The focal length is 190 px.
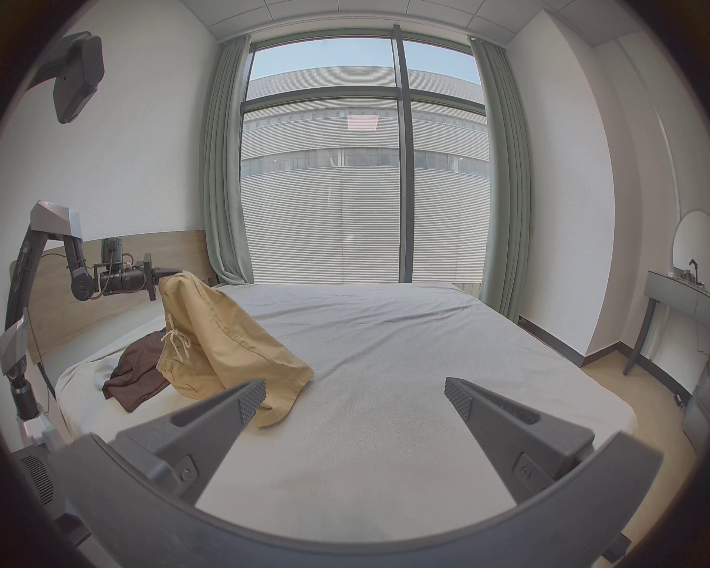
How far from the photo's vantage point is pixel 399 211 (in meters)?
1.486

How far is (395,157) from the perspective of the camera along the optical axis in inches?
54.52

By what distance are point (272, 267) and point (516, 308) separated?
2203mm

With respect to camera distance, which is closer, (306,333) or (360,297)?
(306,333)

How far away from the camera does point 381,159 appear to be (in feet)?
4.558

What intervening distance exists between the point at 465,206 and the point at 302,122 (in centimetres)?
153.6

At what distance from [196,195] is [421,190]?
1.814 m

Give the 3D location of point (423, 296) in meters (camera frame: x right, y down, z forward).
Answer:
(0.423, 0.078, 1.141)

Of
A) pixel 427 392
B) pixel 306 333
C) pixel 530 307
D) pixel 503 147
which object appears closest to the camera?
pixel 427 392

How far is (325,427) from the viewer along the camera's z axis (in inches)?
13.65

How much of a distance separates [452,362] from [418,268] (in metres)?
1.056

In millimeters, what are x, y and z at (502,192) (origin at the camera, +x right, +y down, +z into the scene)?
(1176, -729, 1203)

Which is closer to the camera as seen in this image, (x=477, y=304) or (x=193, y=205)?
(x=477, y=304)

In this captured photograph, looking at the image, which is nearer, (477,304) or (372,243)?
(477,304)

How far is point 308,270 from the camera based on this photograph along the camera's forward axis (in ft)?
5.258

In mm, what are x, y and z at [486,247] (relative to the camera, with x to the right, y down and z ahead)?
(1102, -303, 1404)

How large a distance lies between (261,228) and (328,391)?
58.30 inches

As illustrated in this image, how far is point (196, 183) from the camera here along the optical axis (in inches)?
46.34

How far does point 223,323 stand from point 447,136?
1899mm

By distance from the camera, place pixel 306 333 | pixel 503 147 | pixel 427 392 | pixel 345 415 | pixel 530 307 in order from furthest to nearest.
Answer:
1. pixel 530 307
2. pixel 503 147
3. pixel 306 333
4. pixel 427 392
5. pixel 345 415

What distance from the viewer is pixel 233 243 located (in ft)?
4.442

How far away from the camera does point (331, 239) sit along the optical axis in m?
1.547

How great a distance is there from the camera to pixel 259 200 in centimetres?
144.4
